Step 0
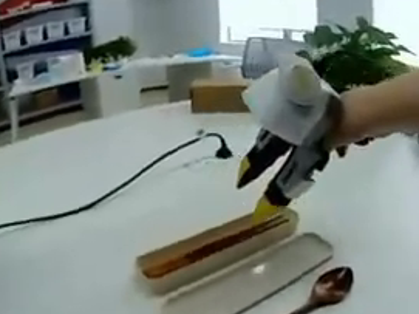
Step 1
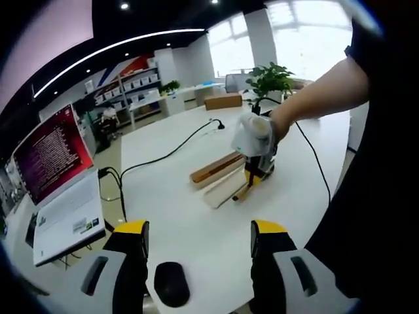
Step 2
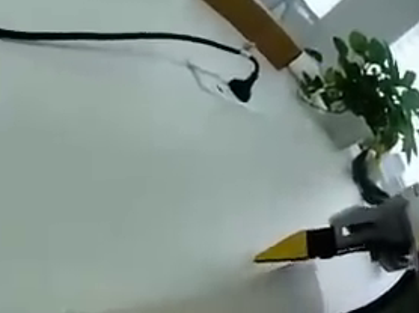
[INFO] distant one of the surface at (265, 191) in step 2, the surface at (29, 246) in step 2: the surface at (265, 191) in step 2
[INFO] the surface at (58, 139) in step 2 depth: 6.9 inches
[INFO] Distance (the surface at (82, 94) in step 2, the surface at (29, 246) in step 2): 4.9 inches
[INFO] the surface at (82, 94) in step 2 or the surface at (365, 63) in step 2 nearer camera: the surface at (82, 94) in step 2
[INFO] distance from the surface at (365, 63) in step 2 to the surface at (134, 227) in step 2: 35.1 inches
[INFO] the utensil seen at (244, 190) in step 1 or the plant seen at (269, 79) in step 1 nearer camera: the utensil
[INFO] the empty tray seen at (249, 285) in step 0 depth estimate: 13.2 inches
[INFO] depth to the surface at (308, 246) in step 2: 9.0 inches
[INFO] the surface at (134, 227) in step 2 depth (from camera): 7.1 inches
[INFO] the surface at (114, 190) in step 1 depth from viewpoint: 60.2 inches
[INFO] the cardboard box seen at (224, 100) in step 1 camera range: 39.6 inches
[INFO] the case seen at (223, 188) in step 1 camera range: 14.8 inches
